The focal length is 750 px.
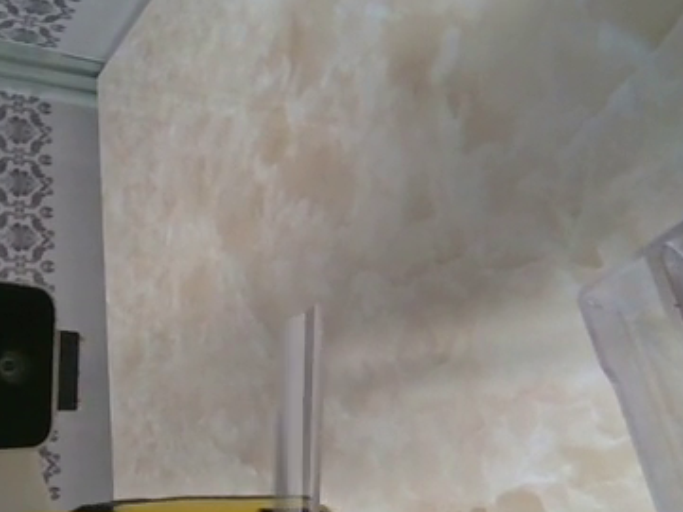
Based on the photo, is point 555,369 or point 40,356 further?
point 555,369

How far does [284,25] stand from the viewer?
0.469 meters

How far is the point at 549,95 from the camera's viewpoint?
296 mm

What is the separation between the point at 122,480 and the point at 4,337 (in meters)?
0.550

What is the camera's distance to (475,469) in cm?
31.1

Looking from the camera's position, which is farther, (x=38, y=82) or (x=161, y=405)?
(x=38, y=82)

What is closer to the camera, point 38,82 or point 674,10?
point 674,10

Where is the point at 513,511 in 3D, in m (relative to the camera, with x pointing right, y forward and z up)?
(0.069, 0.291, -0.102)

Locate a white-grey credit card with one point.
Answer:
[307,424]

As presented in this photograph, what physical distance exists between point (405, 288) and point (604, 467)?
13.0 centimetres

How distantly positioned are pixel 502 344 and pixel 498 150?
0.080 metres

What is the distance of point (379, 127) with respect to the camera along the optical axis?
1.259ft

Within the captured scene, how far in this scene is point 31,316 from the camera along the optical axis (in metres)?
0.189

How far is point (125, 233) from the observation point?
27.63 inches

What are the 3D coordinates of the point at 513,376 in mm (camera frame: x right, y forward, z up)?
(69, 298, -49)

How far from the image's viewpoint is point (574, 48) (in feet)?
0.944

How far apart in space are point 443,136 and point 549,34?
0.065 m

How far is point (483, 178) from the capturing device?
1.052 ft
